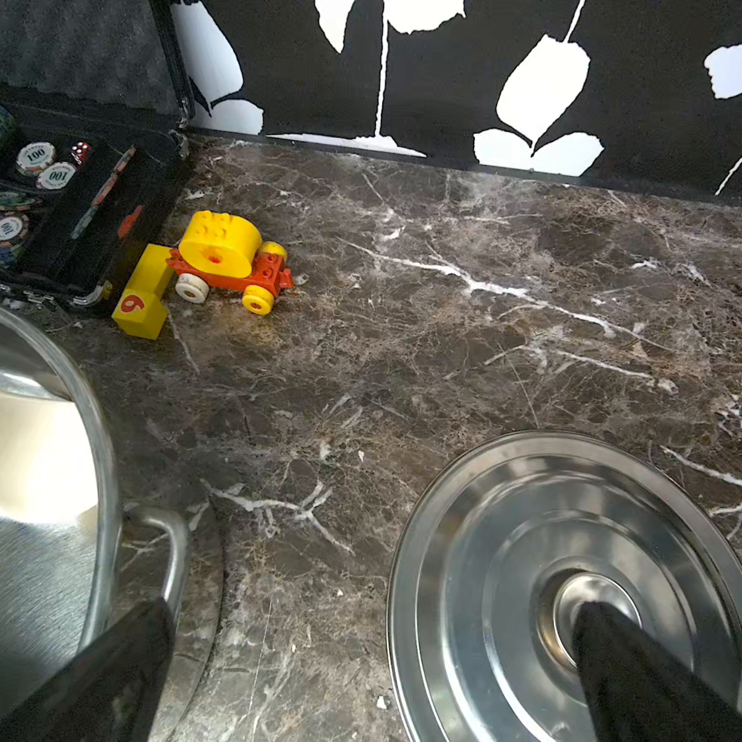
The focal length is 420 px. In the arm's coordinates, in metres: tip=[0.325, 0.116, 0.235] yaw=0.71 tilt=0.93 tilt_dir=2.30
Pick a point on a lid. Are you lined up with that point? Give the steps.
Lid: at (548, 524)
Spot straight below the gripper: (376, 609)
Offset right in the picture ≈ 0.127 m
Offset up in the picture ≈ 0.053 m
Picture right, in the arm's axes = (cos(yaw), sin(yaw)) = (cos(0.71), sin(0.71)) = (0.758, 0.652)
Picture up, in the arm's axes = (-sin(yaw), cos(yaw)) = (-0.652, 0.758)
Move = offset right × picture right + offset up × picture up = 0.127 × (0.758, 0.652) + 0.053 × (-0.652, 0.758) = (0.062, 0.123) m
Goal = tip + move = (0.325, 0.116) + (0.062, 0.123) = (0.387, 0.239) m
Distance to move = √(0.062² + 0.123²) = 0.138 m
Lined up (within 0.02 m)? 0.138 ≥ 0.02, so no
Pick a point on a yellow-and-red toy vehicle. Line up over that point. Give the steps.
Yellow-and-red toy vehicle: at (222, 256)
Spot straight below the gripper: (376, 609)
Offset right in the picture ≈ -0.129 m
Offset up in the picture ≈ 0.248 m
Picture right, in the arm's axes = (cos(yaw), sin(yaw)) = (cos(0.71), sin(0.71)) = (0.758, 0.652)
Picture up, in the arm's axes = (-sin(yaw), cos(yaw)) = (-0.652, 0.758)
Move = offset right × picture right + offset up × picture up = -0.129 × (0.758, 0.652) + 0.248 × (-0.652, 0.758) = (-0.259, 0.104) m
Goal = tip + move = (0.325, 0.116) + (-0.259, 0.104) = (0.066, 0.220) m
Distance to move = √((-0.259)² + 0.104²) = 0.279 m
Lined up before moving (within 0.02 m)? 0.279 ≥ 0.02, so no
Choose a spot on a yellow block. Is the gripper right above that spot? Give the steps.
Yellow block: at (140, 313)
Spot straight below the gripper: (376, 609)
Offset right in the picture ≈ -0.202 m
Offset up in the picture ≈ 0.211 m
Picture right, in the arm's axes = (cos(yaw), sin(yaw)) = (cos(0.71), sin(0.71)) = (0.758, 0.652)
Picture up, in the arm's axes = (-sin(yaw), cos(yaw)) = (-0.652, 0.758)
Move = offset right × picture right + offset up × picture up = -0.202 × (0.758, 0.652) + 0.211 × (-0.652, 0.758) = (-0.291, 0.028) m
Goal = tip + move = (0.325, 0.116) + (-0.291, 0.028) = (0.034, 0.144) m
Distance to move = √((-0.291)² + 0.028²) = 0.292 m
Lined up (within 0.02 m)? 0.292 ≥ 0.02, so no
